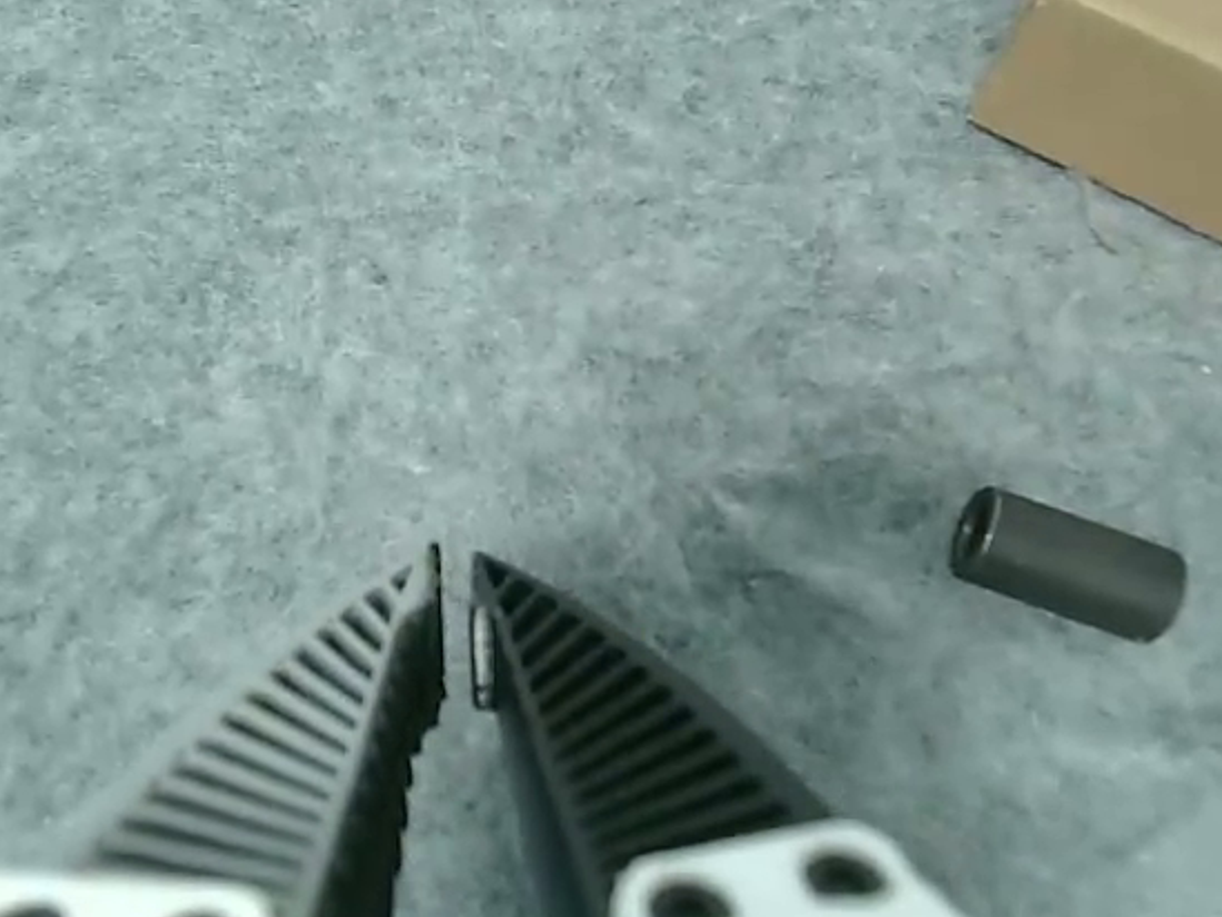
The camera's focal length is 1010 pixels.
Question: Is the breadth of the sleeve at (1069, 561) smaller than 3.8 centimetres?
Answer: Yes.

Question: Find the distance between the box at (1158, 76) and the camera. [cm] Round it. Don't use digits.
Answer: Nineteen centimetres.

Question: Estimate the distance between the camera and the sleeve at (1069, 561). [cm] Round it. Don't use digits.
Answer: Seventeen centimetres.

